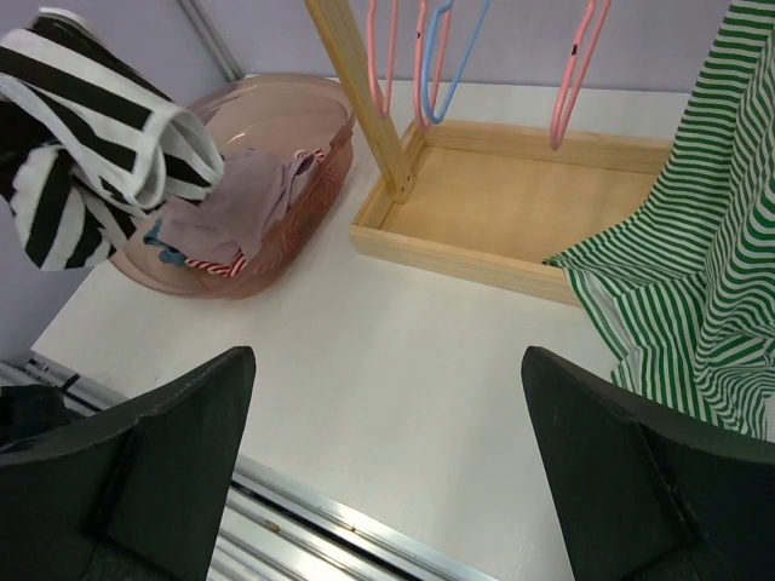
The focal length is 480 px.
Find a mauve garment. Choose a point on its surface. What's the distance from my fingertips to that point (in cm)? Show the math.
Where the fingertips would meet: pixel (386, 357), depth ≈ 14.9 cm
Mauve garment: pixel (259, 187), depth ≈ 66.3 cm
Forward = object depth - fingertip depth = 66.3 - 14.9 = 51.4 cm
Right of the fingertips ≈ -18.4 cm
Down from the fingertips ≈ -17.2 cm
Total distance = √(forward² + right² + down²) = √(51.4² + (-18.4)² + (-17.2)²) = 57.2 cm
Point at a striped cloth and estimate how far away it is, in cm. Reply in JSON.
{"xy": [673, 285], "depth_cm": 49.2}
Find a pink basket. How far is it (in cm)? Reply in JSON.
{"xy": [279, 114], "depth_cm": 84.5}
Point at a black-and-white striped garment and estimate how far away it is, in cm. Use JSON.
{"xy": [98, 145], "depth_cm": 38.5}
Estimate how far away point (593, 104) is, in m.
0.728
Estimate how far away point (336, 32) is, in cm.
48.4
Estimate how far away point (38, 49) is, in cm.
37.9
